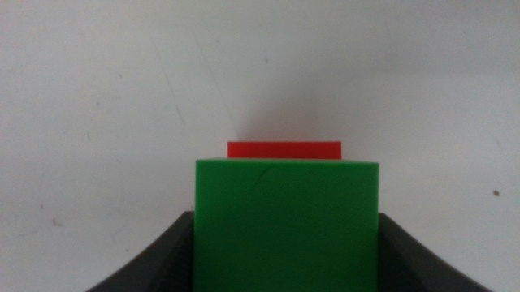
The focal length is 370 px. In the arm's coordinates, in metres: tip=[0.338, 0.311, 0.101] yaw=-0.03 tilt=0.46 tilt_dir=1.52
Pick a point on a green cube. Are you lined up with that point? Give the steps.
Green cube: pixel (286, 223)
Spot straight below the gripper: (280, 242)
Gap right in the picture ~ 0.001 m
Gap up in the picture ~ 0.008 m
Picture right, in the arm's axes = (cos(yaw), sin(yaw)) = (cos(-0.03), sin(-0.03)) = (1.000, -0.030)
Picture up, in the arm's axes = (-sin(yaw), cos(yaw)) = (0.030, 1.000)
Move = gap right * picture right + gap up * picture up = 0.001 * (1.000, -0.030) + 0.008 * (0.030, 1.000) = (0.001, 0.008) m
New position = tip + move = (0.338, 0.311) + (0.001, 0.008) = (0.339, 0.319) m
Length of the move = sqrt(0.001**2 + 0.008**2) = 0.008 m
Lined up (within 0.02 m)? 0.008 < 0.02, so yes
